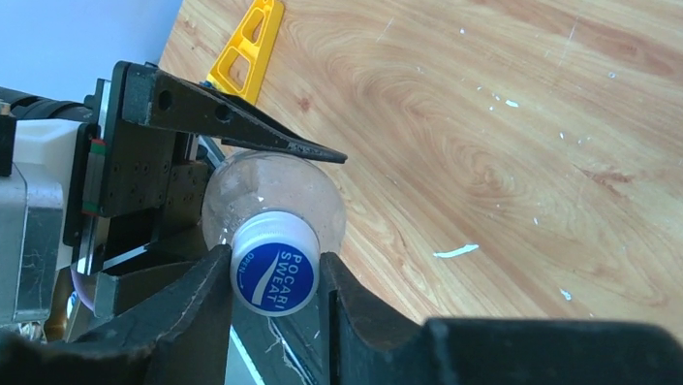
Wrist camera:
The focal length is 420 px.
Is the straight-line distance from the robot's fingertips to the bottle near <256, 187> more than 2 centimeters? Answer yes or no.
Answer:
Yes.
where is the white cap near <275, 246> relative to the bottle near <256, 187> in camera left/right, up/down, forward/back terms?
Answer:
1.0 centimeters right, then 2.0 centimeters down, then 4.9 centimeters back.
